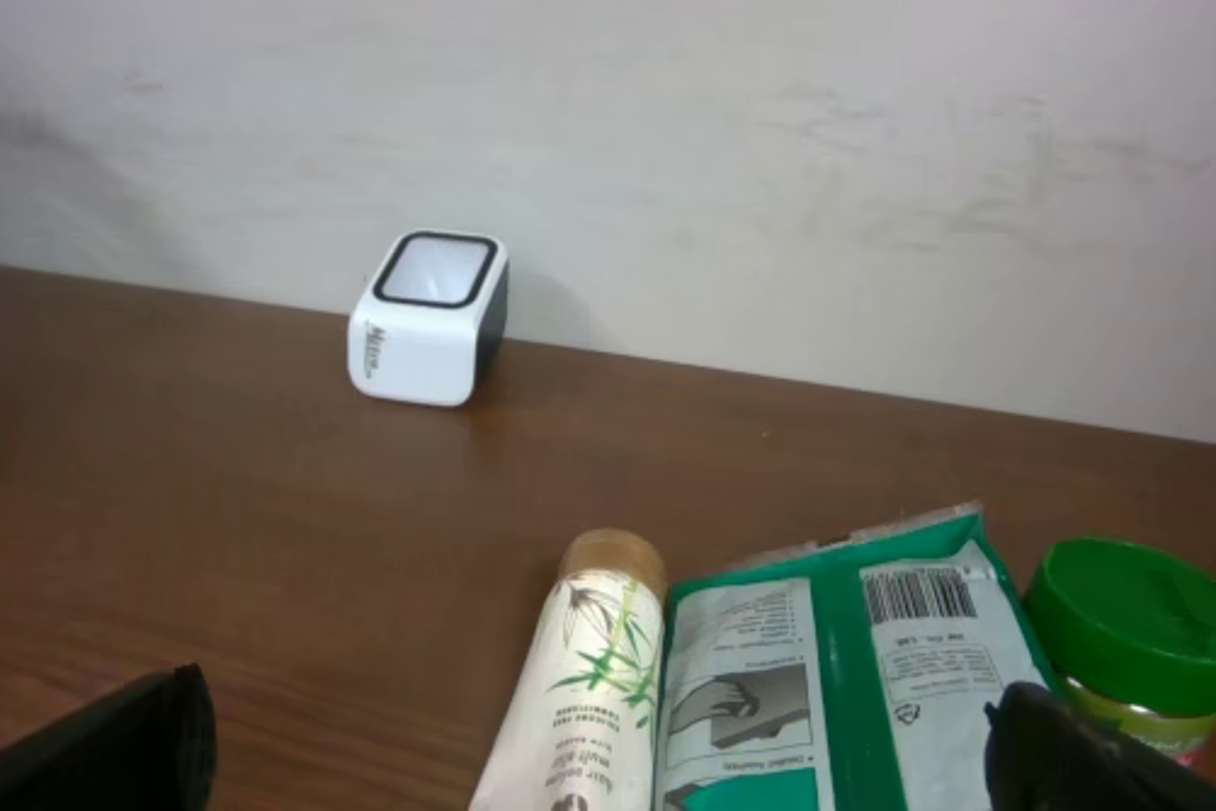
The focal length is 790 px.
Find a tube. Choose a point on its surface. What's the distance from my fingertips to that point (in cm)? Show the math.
Where the fingertips would meet: pixel (581, 723), depth: about 9.5 cm
Tube: pixel (578, 715), depth: about 26.6 cm
Ahead = object depth - fingertip depth = 26.6 - 9.5 = 17.1 cm
Right of the fingertips: about -0.1 cm
Down from the fingertips: about 6.0 cm
Straight-line distance = sqrt(ahead^2 + right^2 + down^2) = sqrt(17.1^2 + (-0.1)^2 + 6.0^2) = 18.1 cm
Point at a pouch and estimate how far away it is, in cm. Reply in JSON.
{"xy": [845, 705], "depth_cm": 26.6}
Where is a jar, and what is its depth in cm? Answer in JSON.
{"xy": [1139, 637], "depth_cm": 25.2}
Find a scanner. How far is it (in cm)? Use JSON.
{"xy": [430, 316], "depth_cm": 52.7}
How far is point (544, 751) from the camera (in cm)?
26.0
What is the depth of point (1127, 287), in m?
0.537
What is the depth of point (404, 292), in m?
0.547
